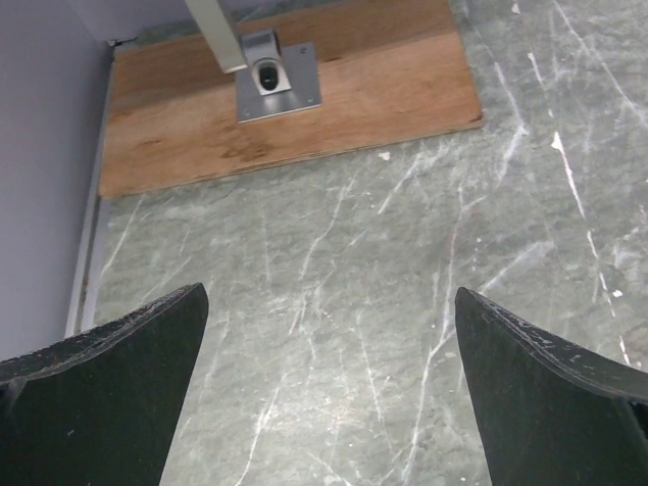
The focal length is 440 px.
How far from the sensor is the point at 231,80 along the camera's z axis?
1.790ft

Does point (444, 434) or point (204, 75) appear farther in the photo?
point (204, 75)

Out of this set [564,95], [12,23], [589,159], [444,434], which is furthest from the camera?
[12,23]

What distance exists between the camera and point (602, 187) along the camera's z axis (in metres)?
0.41

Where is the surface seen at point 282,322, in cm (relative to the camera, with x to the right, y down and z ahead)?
(-4.0, 7.6, 42.9)

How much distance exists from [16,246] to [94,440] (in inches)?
18.51

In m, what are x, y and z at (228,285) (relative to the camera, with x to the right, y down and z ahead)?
(-0.097, 0.043, 0.456)

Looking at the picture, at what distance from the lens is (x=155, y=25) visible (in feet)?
2.10

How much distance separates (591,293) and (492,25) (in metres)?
0.34

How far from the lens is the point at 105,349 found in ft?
0.30

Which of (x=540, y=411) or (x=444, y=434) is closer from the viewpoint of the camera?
(x=540, y=411)

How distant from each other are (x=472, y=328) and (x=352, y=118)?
0.40 meters

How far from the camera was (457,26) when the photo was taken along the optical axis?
526mm

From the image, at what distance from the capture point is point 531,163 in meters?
0.44

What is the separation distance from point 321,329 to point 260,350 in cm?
6.2

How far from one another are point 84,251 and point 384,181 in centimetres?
36.2

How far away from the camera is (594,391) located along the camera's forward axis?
0.211ft

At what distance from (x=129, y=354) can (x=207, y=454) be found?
0.34 meters

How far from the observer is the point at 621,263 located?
15.08 inches

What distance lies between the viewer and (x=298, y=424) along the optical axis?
0.39 m

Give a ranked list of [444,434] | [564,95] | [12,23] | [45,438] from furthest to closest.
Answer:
[12,23] > [564,95] > [444,434] > [45,438]

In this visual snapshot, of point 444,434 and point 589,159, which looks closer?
point 444,434

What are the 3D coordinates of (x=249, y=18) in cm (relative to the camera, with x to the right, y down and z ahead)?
(-10.0, -30.3, 60.0)
